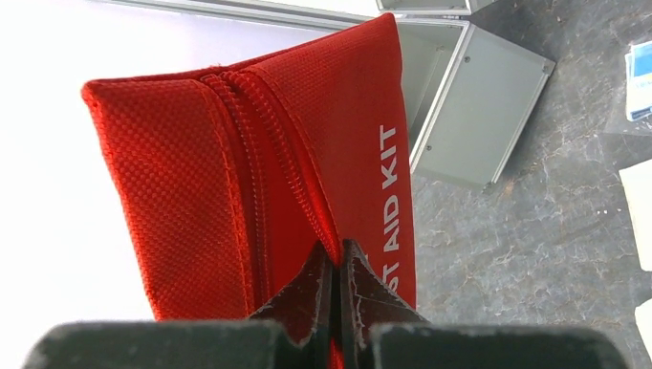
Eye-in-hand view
[INFO] proximity winner the point at x=446, y=241 vs the red pouch at x=187, y=161: The red pouch at x=187, y=161
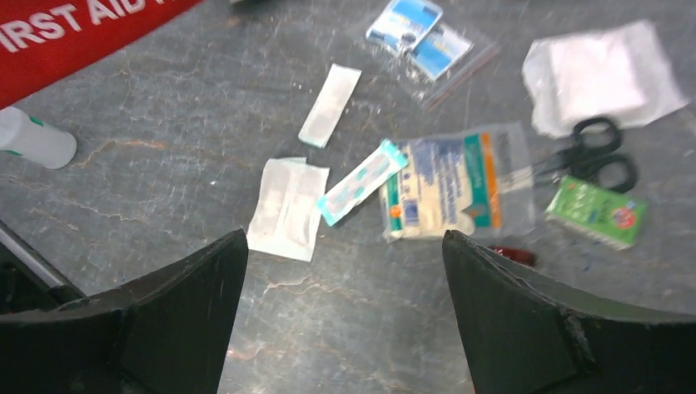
[INFO] proximity winner the white packet at x=288, y=208 vs the little green box at x=596, y=212: The little green box
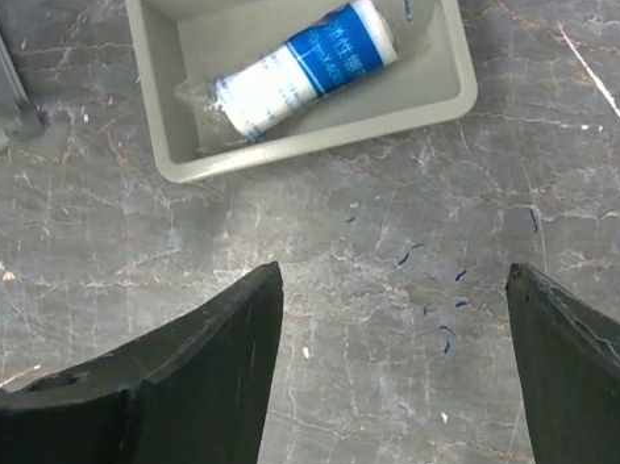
[INFO] proximity winner the roll at x=307, y=66 vs the point at x=133, y=325: The roll at x=307, y=66
